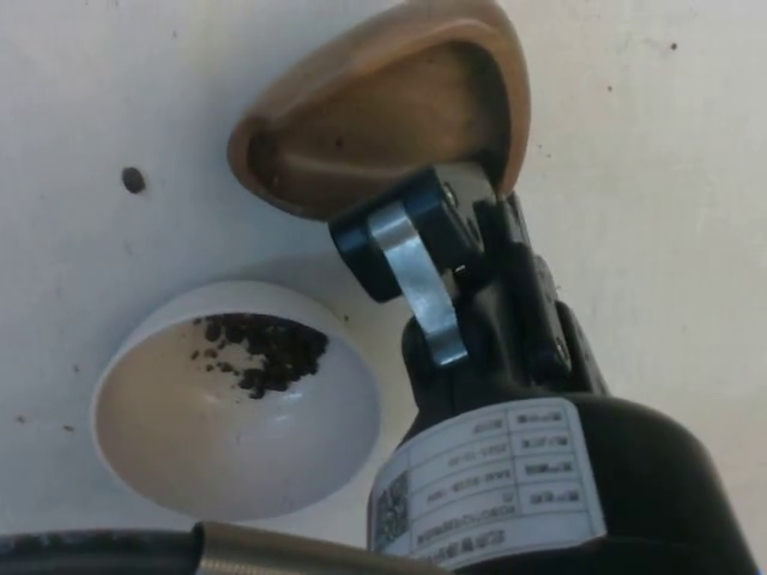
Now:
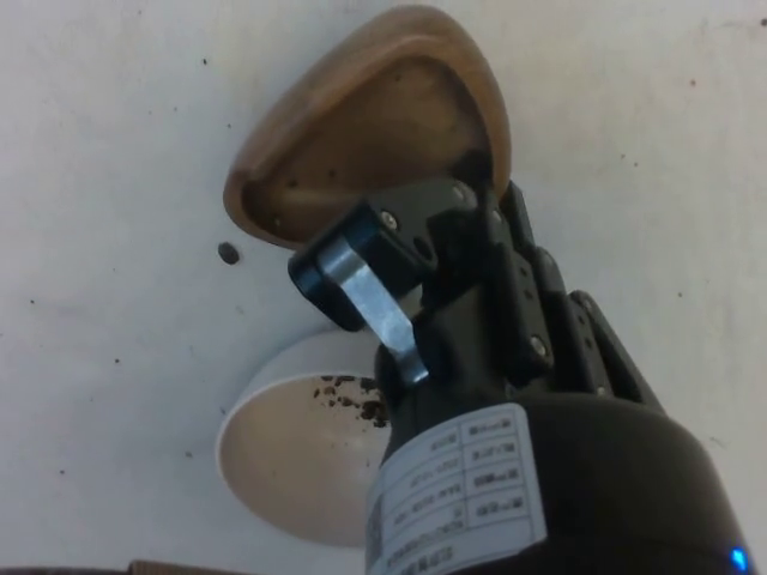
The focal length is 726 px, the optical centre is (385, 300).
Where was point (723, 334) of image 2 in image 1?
[585, 329]
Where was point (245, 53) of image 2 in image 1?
out of view
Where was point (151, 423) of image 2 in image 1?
out of view
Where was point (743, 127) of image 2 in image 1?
[639, 137]
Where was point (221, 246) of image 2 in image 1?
[125, 170]
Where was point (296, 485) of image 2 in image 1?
[160, 453]
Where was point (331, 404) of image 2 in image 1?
[208, 368]
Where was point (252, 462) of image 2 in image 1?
[119, 420]
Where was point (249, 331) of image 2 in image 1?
[135, 275]
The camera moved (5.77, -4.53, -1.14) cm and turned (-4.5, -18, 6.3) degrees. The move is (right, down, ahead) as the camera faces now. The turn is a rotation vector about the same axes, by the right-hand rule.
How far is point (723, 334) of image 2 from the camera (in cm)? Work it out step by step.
Match in image 1: (585, 329)
Lens distortion: small
Without the rotation = (585, 329) rotated by (4.5, 18, -6.3) degrees = (863, 232)
Shift in x = 863 − 723 = 140 px
Pixels from centre = 863 − 385 = 478 px
Depth = (focal length × move right − pixels from centre × move ahead) / shift = (726 × 5.77 − 478 × (-1.14)) / 140 = (4189.02 − (-544.92)) / 140 = 4733.94 / 140 = 33.8 cm
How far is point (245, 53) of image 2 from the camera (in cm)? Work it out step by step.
Match in image 1: out of view, so can't triangulate
Depth ≈ 26.5 cm
